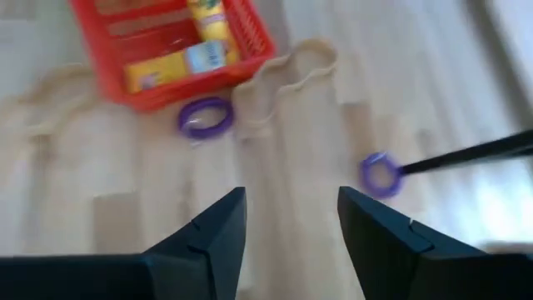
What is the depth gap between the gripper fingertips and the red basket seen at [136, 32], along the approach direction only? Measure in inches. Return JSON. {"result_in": 8.4}
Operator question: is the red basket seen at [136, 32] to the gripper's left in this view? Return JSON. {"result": true}
